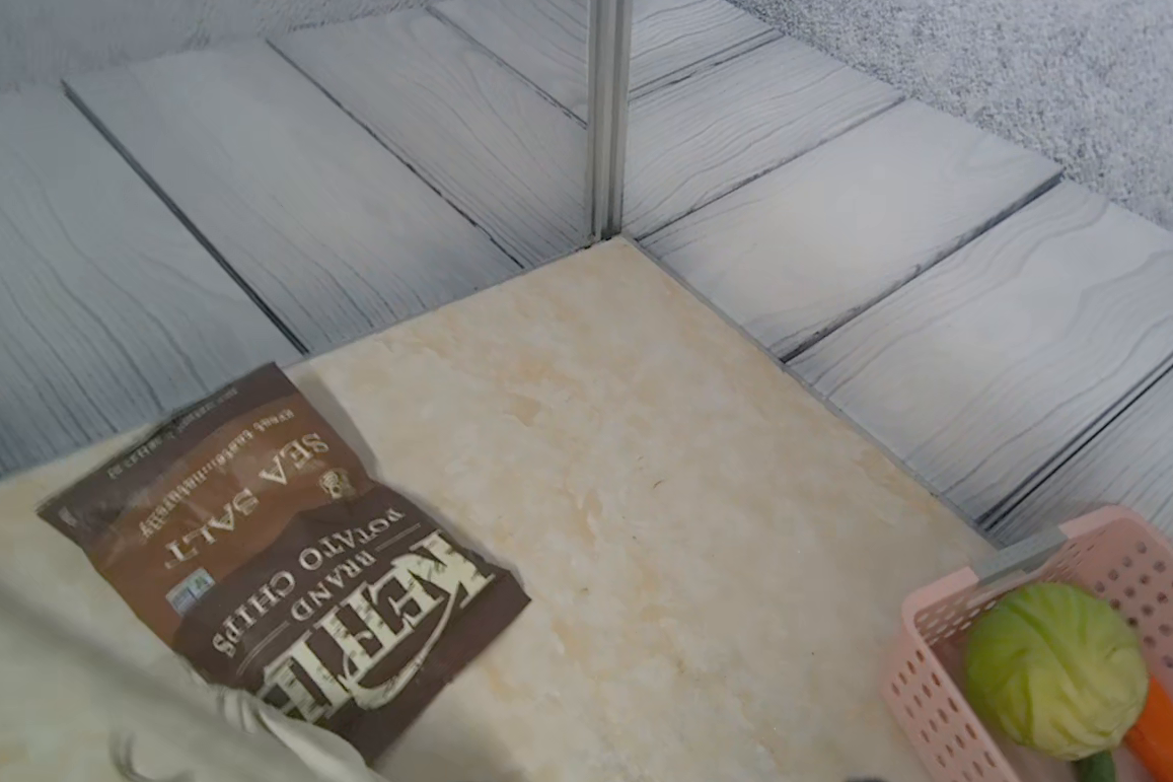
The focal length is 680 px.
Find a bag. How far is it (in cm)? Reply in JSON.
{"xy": [292, 575], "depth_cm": 40.8}
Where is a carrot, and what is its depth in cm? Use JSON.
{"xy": [1157, 739], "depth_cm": 41.3}
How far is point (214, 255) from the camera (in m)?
0.598
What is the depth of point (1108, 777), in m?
0.397
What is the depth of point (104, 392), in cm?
51.8
